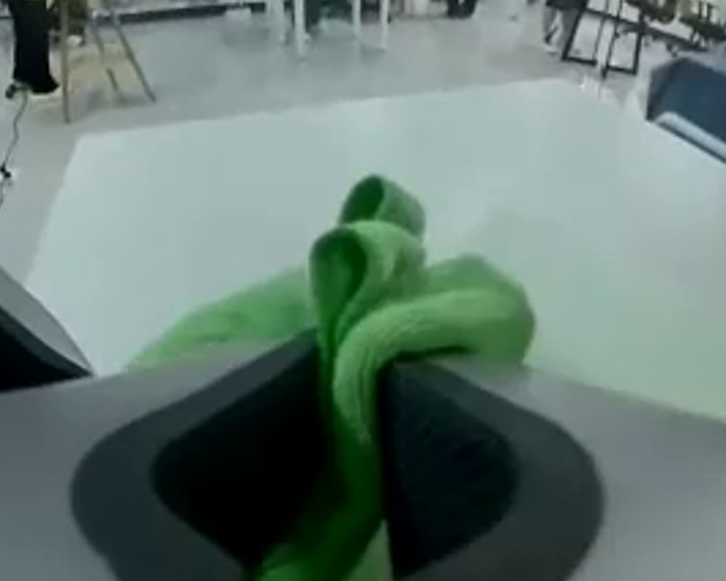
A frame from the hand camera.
the spot at pixel <9, 192> depth (from camera) (cm)	148
the cloth located at <391, 290> z-depth (cm)	10
depth reading for the spot at pixel <601, 230> (cm)	28
depth reading for the spot at pixel <252, 85> (cm)	221
viewer distance to the spot at pixel <440, 205> (cm)	29
the spot at pixel <656, 96> camera range (cm)	117
